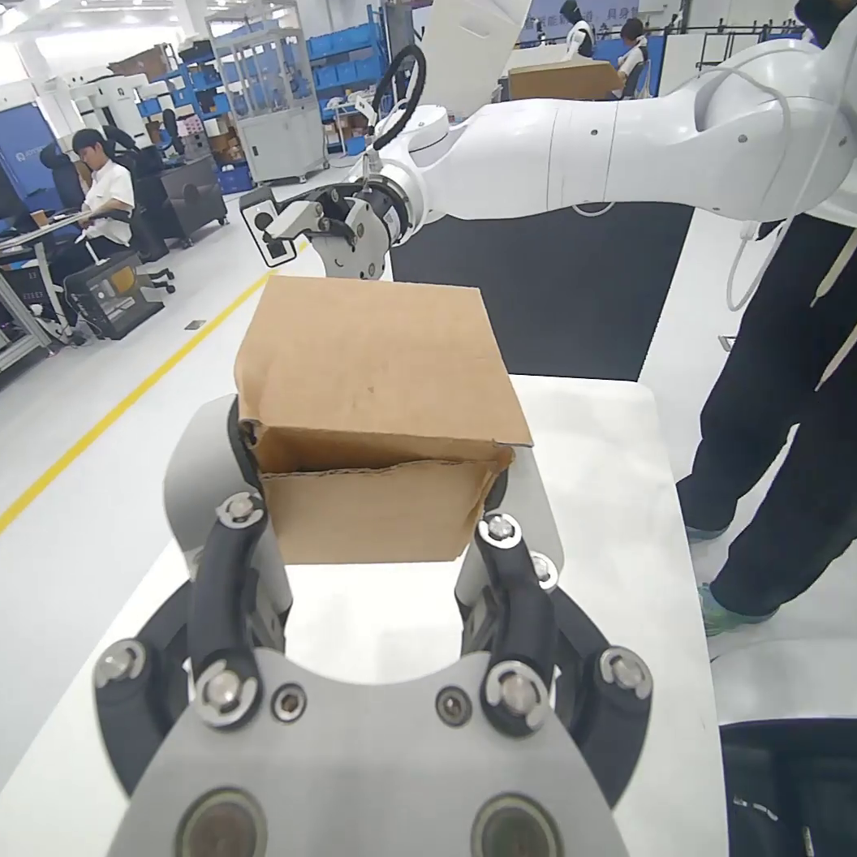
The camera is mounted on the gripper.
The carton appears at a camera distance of 0.11 metres.
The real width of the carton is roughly 0.08 metres.
